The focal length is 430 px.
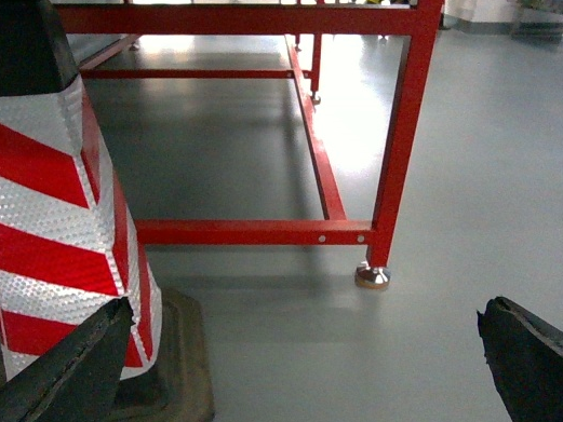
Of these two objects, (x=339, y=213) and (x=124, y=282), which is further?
(x=339, y=213)

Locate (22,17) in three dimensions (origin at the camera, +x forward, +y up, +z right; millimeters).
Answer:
(417, 192, -257)

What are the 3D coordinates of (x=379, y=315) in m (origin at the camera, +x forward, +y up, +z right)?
(0.877, -0.211, 0.197)

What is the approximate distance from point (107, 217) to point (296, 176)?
0.902m

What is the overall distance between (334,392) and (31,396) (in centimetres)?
72.3

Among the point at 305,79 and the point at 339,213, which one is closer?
the point at 339,213

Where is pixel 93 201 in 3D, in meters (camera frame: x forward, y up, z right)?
(0.502, 0.012, -0.222)

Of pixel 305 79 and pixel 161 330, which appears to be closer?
pixel 161 330

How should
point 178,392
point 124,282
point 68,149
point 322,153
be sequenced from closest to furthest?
point 68,149, point 124,282, point 178,392, point 322,153

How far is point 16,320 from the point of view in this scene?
1.752 feet

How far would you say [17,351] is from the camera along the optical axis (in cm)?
55.1

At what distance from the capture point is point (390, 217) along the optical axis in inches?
33.97

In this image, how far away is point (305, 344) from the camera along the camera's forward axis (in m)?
0.807

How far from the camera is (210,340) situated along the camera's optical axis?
806 millimetres

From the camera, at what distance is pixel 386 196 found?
838 mm

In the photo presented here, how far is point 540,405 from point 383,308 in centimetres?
84.2

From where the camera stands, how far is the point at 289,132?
1.734 metres

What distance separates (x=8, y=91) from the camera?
435mm

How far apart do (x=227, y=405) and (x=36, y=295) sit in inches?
13.59

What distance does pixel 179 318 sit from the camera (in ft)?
2.624

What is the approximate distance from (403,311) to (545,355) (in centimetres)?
84.5

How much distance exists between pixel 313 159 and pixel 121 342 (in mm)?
1114

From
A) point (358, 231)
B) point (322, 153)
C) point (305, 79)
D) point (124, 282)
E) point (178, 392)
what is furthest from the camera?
point (305, 79)
